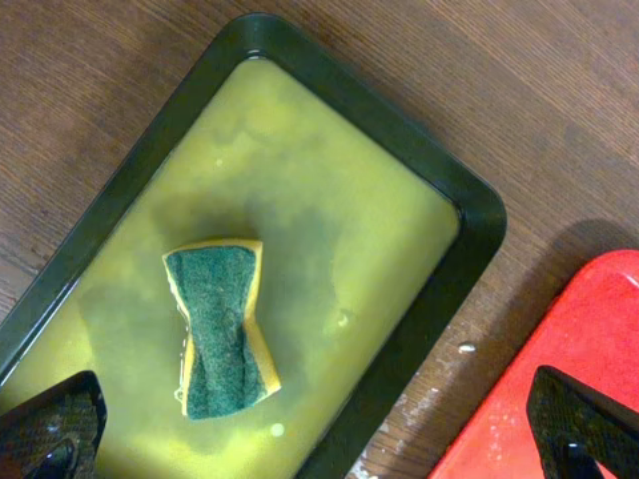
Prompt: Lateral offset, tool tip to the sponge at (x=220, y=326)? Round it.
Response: Around 5 cm left.

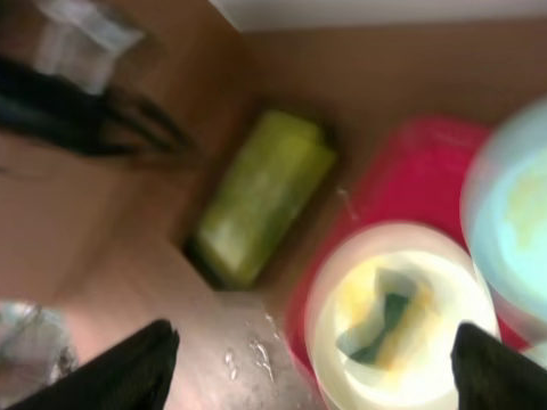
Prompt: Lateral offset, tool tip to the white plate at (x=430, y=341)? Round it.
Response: Around 11 cm right.

